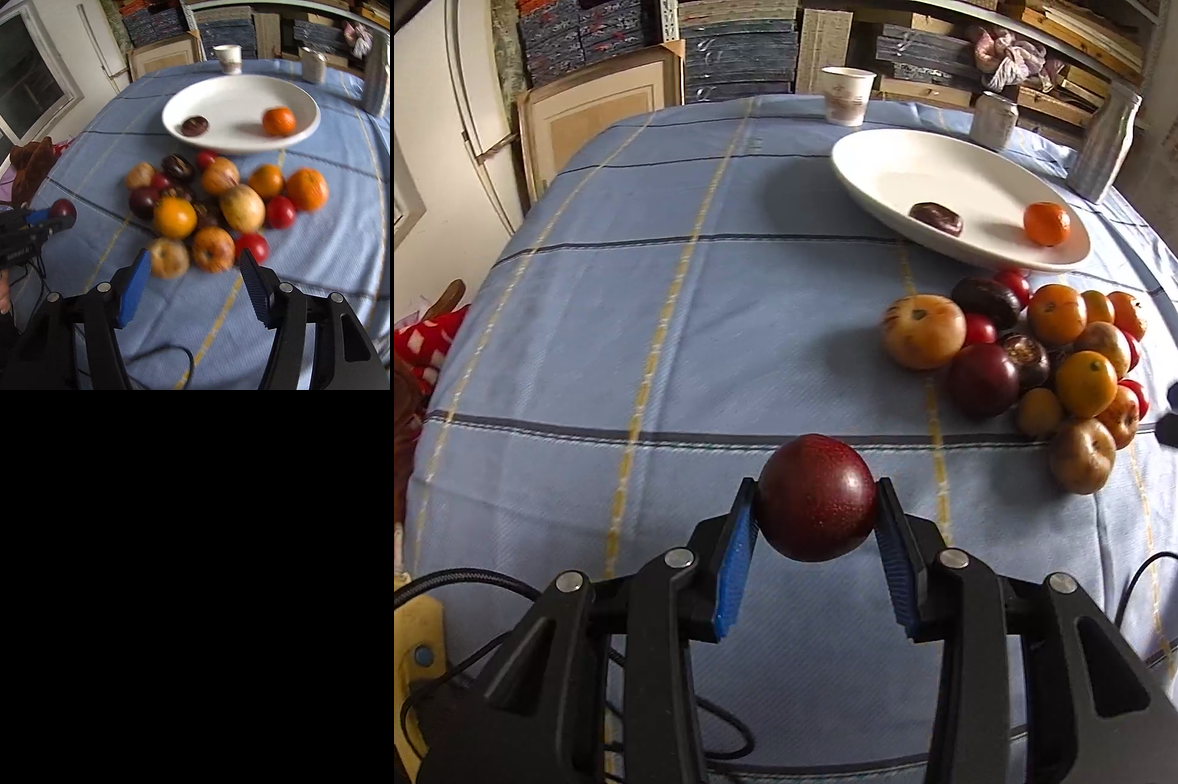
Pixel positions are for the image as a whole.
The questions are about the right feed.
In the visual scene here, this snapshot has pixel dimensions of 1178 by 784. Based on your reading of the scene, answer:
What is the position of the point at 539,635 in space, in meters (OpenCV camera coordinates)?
(-0.052, 0.049, 0.051)

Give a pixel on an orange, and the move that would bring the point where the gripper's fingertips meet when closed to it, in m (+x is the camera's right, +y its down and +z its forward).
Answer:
[1047,224], offset (0.209, -0.182, 0.105)

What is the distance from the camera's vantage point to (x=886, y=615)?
137 mm

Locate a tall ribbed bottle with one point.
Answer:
[1104,148]

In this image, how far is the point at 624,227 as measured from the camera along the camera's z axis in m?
0.277

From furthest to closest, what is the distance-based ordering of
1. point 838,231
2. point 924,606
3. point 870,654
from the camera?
point 838,231, point 870,654, point 924,606

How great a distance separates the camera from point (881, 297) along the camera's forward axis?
0.756ft

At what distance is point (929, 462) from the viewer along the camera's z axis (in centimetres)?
17.3

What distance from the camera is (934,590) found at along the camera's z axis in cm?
6.8

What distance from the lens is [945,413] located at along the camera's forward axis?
0.187 metres

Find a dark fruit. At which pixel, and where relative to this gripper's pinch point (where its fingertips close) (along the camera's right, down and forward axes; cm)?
(936, 218), offset (9.7, -16.4, 10.2)

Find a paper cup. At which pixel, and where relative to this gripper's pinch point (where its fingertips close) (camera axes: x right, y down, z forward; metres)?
(848, 94), offset (0.063, -0.431, 0.240)

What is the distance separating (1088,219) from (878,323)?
0.403m

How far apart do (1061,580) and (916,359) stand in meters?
0.139

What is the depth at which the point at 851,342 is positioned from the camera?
21.2cm

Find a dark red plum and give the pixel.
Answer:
(818, 498)

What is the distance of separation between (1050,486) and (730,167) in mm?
392

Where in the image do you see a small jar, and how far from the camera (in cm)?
(994, 119), 36.5 cm

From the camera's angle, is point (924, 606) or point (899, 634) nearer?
point (924, 606)

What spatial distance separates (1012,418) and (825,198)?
9.31 inches

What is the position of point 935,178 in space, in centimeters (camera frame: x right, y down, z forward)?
(15.0, -22.3, 31.5)

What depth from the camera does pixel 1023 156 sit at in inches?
16.49
